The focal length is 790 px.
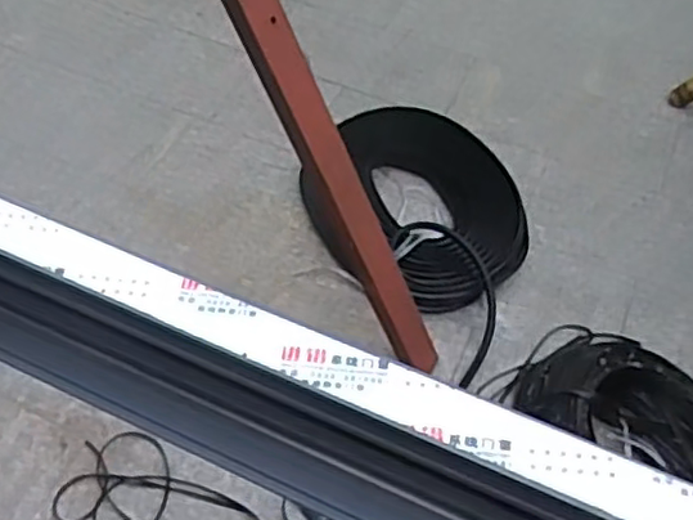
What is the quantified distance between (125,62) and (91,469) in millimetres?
1235

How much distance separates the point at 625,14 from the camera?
2.630 meters

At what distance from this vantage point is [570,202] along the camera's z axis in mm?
2022

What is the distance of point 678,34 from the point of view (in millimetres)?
2563

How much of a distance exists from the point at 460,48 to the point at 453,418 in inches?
88.47

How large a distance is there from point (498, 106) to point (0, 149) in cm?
134.3

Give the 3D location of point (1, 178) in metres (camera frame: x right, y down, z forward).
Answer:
(-0.856, -0.203, 1.941)

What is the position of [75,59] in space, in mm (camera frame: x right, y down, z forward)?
(-778, -573, 2245)

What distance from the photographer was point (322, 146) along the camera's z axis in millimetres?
1334

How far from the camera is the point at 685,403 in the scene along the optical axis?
1.563 metres

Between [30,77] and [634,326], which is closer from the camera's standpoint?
[634,326]

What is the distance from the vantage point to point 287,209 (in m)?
1.949

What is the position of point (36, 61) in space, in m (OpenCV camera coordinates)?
(-0.881, -0.565, 2.223)

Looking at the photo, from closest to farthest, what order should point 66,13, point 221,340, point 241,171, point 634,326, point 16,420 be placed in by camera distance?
point 221,340
point 16,420
point 634,326
point 241,171
point 66,13

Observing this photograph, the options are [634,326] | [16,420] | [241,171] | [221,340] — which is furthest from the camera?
[241,171]

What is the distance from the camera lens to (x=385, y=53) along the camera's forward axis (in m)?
2.354

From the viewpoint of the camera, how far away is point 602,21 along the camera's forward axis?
2.611 m

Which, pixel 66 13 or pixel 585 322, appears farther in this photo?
pixel 66 13

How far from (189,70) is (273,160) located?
0.415 m

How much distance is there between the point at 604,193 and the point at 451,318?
58.6 cm

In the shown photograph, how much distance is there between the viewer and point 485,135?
6.965 ft

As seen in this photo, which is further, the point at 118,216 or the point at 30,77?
the point at 30,77

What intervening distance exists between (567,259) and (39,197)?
4.244ft
